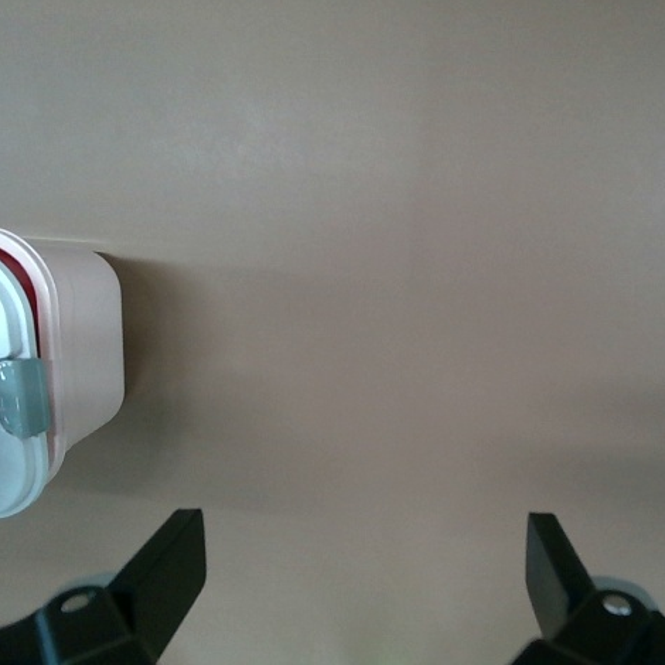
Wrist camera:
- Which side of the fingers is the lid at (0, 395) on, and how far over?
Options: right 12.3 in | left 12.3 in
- left 12.3 in
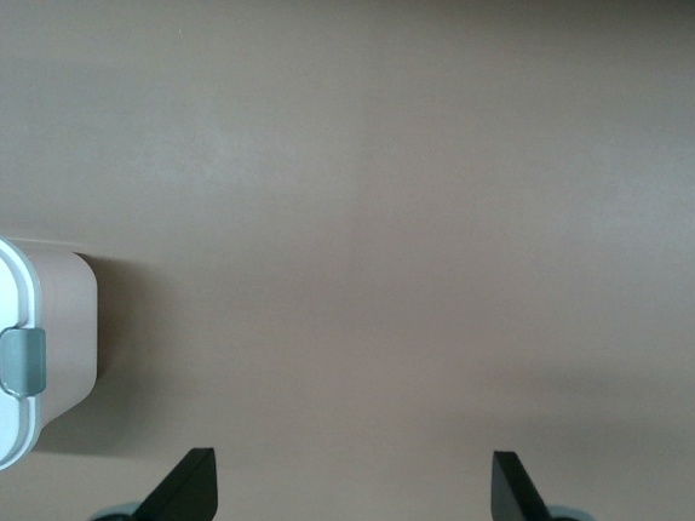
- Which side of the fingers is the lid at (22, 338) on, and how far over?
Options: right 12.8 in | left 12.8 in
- left 12.8 in
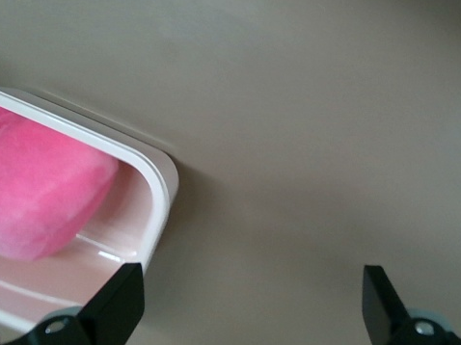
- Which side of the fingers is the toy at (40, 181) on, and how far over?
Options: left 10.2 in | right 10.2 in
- left 10.2 in
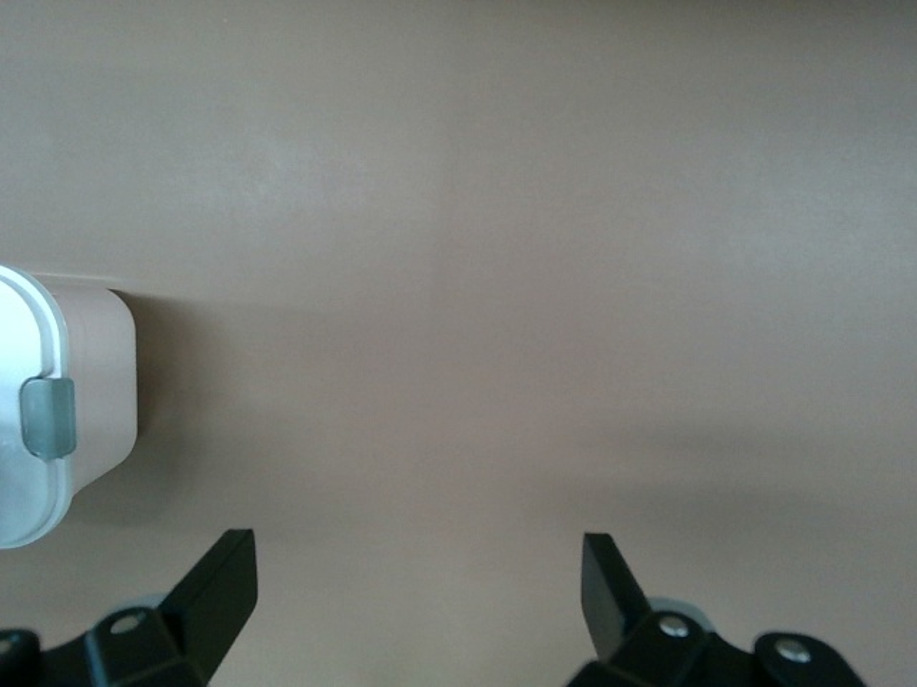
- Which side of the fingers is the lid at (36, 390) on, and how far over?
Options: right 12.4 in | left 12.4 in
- left 12.4 in
